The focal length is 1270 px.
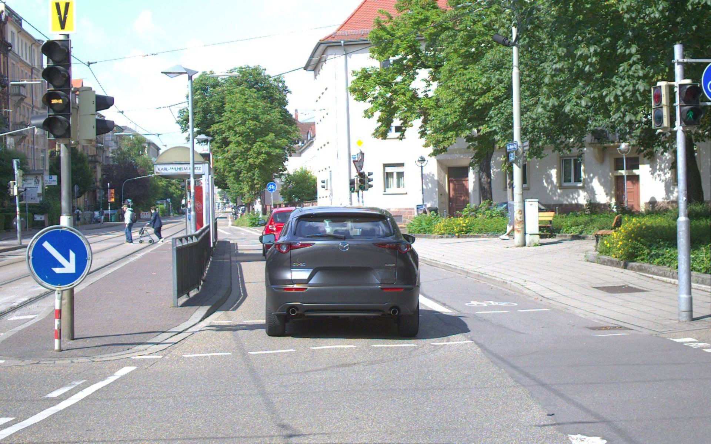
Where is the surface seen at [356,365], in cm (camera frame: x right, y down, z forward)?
(3, 140, 1208)

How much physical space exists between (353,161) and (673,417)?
2390 inches

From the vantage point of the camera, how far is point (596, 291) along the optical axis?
21.0m

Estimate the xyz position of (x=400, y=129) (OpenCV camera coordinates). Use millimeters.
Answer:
(2337, -4317, 62702)

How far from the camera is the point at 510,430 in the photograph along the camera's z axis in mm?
8483

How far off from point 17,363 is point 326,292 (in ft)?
10.9

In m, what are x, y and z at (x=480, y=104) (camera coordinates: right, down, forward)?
(5.12, -4.52, 51.16)

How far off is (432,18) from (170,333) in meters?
45.7

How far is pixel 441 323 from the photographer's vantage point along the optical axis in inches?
659

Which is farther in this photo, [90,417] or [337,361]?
[337,361]

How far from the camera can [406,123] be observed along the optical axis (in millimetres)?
68827

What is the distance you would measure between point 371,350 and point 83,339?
308 centimetres

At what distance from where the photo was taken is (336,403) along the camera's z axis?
9.71 m

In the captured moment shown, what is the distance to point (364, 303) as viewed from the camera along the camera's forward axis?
1375cm

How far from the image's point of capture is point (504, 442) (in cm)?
809

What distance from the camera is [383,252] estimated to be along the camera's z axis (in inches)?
546

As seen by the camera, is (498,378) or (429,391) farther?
(498,378)

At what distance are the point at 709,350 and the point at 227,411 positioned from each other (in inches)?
236

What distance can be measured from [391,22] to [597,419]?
5244 cm

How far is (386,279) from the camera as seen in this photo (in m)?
13.8

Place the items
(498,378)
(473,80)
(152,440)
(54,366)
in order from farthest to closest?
(473,80) > (54,366) > (498,378) > (152,440)

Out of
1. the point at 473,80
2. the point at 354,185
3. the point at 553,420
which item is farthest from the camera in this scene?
the point at 354,185

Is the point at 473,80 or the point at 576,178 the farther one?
the point at 576,178
